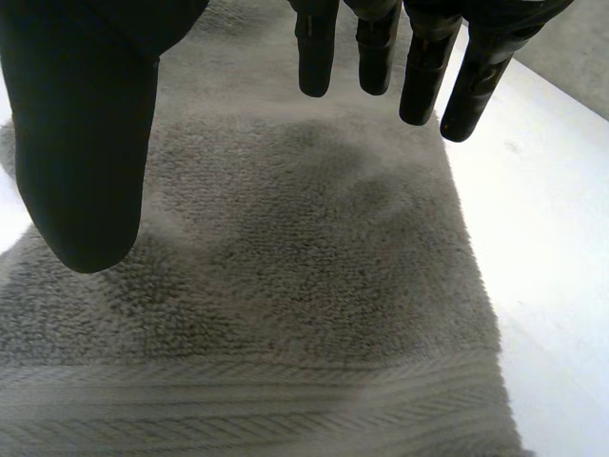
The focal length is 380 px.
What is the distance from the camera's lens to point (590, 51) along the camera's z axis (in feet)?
1.88

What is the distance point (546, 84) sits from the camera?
59.4 cm

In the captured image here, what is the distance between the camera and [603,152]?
1.614 feet

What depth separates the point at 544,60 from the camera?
0.62m

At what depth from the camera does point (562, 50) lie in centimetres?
59.7

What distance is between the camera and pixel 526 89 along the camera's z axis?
565 mm

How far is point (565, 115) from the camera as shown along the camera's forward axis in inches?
21.29

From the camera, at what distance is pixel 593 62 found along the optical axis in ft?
1.88

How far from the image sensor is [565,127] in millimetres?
517
